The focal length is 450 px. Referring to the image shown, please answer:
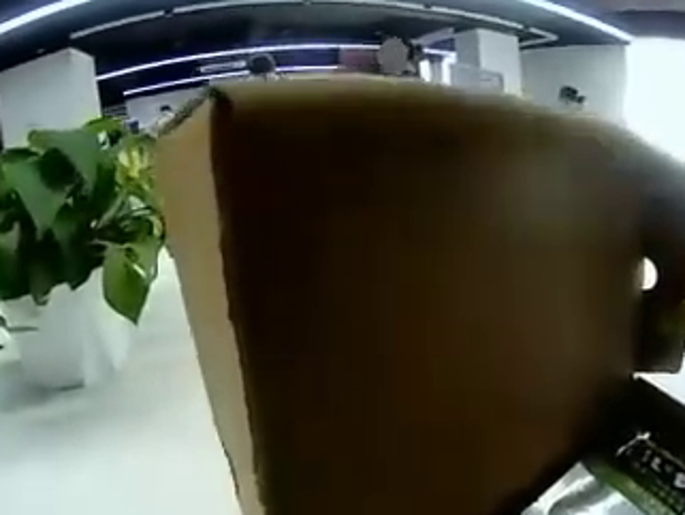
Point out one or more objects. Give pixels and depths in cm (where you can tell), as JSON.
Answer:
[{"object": "shoe box lid", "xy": [432, 334]}, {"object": "potted plant", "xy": [39, 238], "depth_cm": 30.2}]

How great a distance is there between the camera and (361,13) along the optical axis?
5096 mm

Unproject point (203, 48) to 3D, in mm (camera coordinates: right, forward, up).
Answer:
(-1698, 5497, 2984)

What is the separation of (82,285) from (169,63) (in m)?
6.166

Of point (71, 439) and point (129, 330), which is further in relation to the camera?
point (129, 330)

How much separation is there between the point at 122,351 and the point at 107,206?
0.191 m

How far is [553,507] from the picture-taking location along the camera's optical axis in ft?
0.608

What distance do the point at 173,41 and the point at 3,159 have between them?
19.080 ft

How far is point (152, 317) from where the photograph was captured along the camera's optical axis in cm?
60.1

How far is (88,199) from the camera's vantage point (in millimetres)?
374

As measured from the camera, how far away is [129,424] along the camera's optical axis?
1.202 ft

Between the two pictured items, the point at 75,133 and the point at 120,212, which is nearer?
the point at 75,133

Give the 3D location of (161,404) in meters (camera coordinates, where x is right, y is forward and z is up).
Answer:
(-0.177, 0.395, -0.138)

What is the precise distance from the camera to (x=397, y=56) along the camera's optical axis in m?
2.987

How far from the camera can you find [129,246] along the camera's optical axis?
403mm

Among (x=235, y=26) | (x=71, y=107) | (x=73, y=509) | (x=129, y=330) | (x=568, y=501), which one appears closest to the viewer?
(x=568, y=501)

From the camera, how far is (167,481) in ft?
0.971

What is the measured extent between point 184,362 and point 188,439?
142 mm
